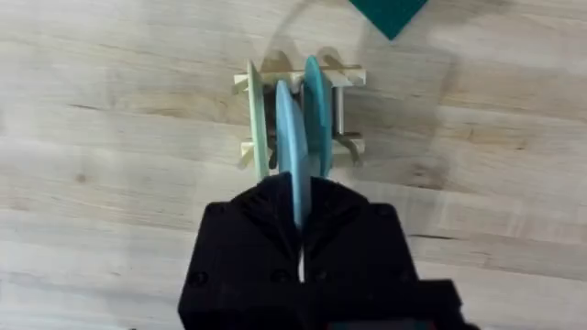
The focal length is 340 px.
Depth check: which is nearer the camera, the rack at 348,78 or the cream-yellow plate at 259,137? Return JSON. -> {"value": "cream-yellow plate"}
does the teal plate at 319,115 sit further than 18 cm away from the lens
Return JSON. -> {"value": true}
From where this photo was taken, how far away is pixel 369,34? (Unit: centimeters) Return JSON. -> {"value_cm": 31.9}
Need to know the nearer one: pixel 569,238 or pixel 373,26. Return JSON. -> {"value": "pixel 373,26"}
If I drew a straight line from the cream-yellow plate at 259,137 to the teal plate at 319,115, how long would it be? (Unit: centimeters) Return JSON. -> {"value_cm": 4.4}
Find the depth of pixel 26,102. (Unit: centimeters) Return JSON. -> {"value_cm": 35.8}
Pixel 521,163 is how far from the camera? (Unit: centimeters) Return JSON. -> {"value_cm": 35.0}
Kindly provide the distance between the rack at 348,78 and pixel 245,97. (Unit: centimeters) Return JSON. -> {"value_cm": 10.6}
